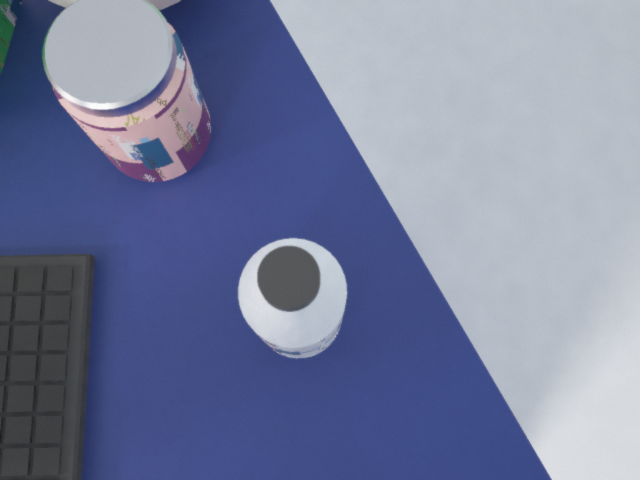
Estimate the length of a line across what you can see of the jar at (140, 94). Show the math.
Physical size: about 13.2 cm
Endpoints: (68, 7), (197, 162)
Size in pixels = sqrt((197 - 68)^2 + (162 - 7)^2) = 202 px
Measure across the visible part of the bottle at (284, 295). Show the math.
Physical size: about 5.7 cm
Endpoints: (239, 284), (343, 310)
Size in pixels = sqrt((343 - 239)^2 + (310 - 284)^2) = 107 px
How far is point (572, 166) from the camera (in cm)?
116.9
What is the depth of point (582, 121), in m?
1.189
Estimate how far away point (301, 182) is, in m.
0.476
